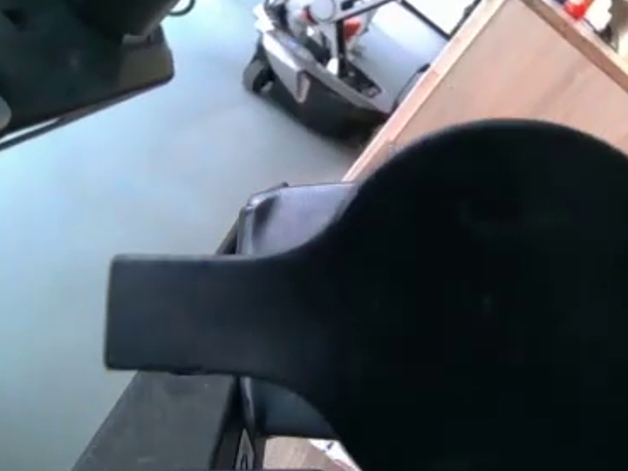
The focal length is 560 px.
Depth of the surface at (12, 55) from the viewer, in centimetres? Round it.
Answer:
45 centimetres
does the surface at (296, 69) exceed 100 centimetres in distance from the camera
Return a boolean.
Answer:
true
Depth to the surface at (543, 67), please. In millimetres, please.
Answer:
645 millimetres
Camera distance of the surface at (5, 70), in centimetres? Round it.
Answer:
44 centimetres
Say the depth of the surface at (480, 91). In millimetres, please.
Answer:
682 millimetres
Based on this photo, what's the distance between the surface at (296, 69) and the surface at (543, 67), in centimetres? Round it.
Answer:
172 centimetres
